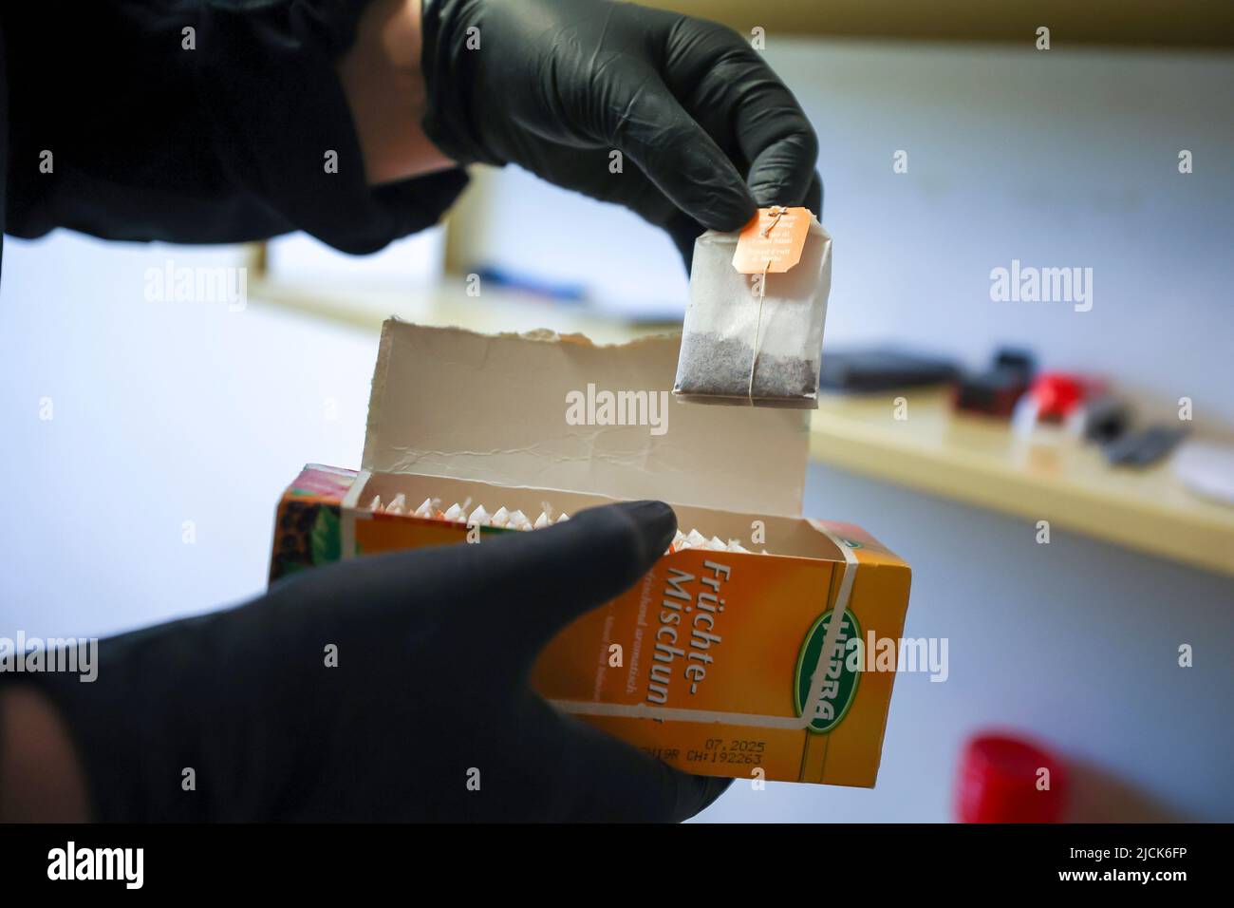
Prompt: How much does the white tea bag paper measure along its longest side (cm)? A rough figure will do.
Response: 6 cm

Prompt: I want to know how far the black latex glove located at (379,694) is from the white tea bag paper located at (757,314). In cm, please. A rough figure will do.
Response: 15 cm

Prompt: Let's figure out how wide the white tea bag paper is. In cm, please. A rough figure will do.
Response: 4 cm

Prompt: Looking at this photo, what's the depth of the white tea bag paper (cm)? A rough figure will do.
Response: 38 cm

